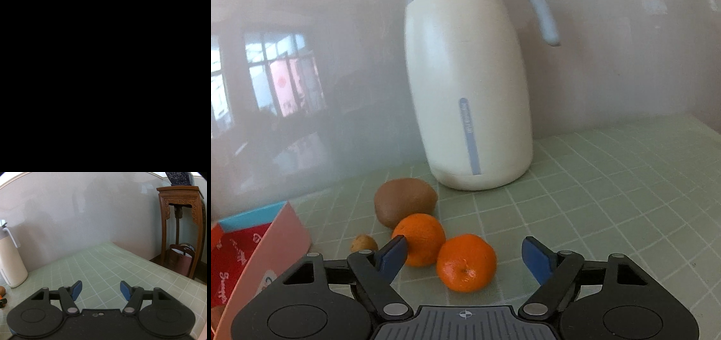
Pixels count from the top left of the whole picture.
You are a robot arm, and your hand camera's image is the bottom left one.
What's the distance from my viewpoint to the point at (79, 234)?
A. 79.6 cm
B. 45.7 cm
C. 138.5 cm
B
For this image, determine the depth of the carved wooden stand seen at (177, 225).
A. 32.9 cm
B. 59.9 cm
B
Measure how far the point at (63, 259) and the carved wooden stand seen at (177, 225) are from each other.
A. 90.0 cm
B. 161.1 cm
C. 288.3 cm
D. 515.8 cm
A
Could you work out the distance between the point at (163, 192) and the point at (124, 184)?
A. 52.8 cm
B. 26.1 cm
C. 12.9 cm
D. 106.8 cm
B
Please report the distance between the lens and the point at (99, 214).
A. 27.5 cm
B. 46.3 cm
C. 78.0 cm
B
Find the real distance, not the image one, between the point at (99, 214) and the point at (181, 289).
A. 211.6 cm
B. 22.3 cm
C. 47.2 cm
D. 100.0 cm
C
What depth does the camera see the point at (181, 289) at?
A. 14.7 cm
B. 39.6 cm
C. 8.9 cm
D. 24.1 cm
A
